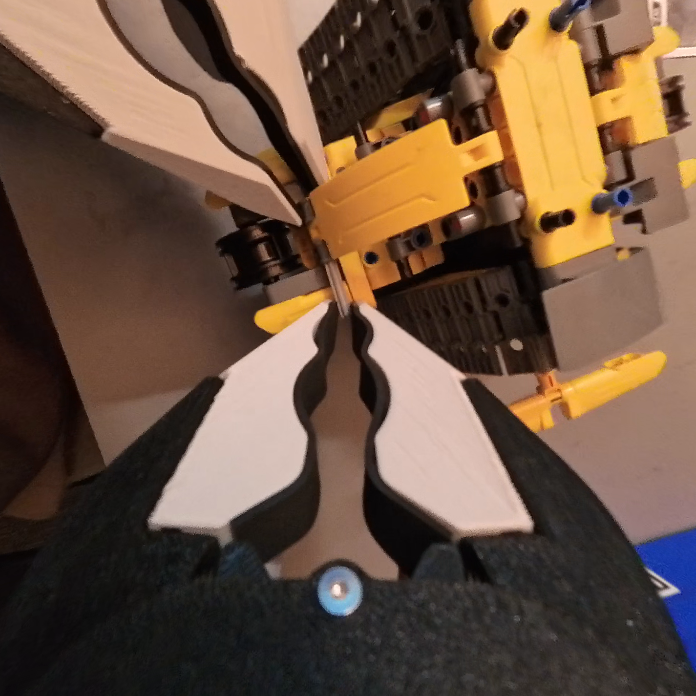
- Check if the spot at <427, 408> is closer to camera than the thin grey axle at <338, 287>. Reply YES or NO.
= YES
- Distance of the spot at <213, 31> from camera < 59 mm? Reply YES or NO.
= NO
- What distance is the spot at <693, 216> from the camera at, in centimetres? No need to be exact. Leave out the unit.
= 27
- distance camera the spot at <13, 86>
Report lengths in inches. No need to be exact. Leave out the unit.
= 4
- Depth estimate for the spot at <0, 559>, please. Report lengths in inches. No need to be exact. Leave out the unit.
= 11
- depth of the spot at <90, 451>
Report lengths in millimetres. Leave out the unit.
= 281
